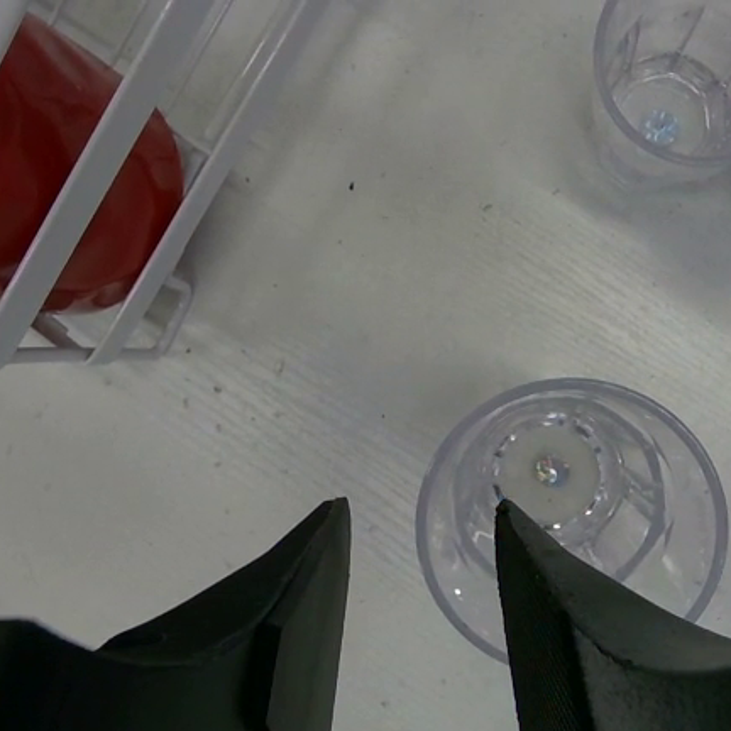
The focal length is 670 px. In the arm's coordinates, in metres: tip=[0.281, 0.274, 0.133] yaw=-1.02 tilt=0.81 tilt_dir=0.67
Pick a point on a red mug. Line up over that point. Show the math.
Red mug: at (51, 92)
Going straight down, the gripper lands at: (460, 439)
Offset right in the image ~ -0.095 m
Offset up in the image ~ 0.098 m
Image right, in the arm's axes = (cos(yaw), sin(yaw)) = (cos(-1.02), sin(-1.02)) = (0.523, -0.852)
Image up, in the arm's axes = (-sin(yaw), cos(yaw)) = (0.852, 0.523)
Move = offset right * image right + offset up * image up = -0.095 * (0.523, -0.852) + 0.098 * (0.852, 0.523) = (0.034, 0.132) m
Target = tip + move = (0.281, 0.274) + (0.034, 0.132) = (0.315, 0.406) m
Distance to move = sqrt(0.034**2 + 0.132**2) = 0.136 m
Lined up before moving (within 0.02 m)? 0.136 >= 0.02, so no
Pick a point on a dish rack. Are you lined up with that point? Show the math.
Dish rack: at (171, 49)
Going straight down, the gripper lands at: (460, 439)
Offset right in the image ~ -0.065 m
Offset up in the image ~ 0.109 m
Image right, in the arm's axes = (cos(yaw), sin(yaw)) = (cos(-1.02), sin(-1.02)) = (0.523, -0.852)
Image up, in the arm's axes = (-sin(yaw), cos(yaw)) = (0.852, 0.523)
Move = offset right * image right + offset up * image up = -0.065 * (0.523, -0.852) + 0.109 * (0.852, 0.523) = (0.059, 0.112) m
Target = tip + move = (0.281, 0.274) + (0.059, 0.112) = (0.340, 0.386) m
Distance to move = sqrt(0.059**2 + 0.112**2) = 0.127 m
Lined up (within 0.02 m)? 0.127 >= 0.02, so no
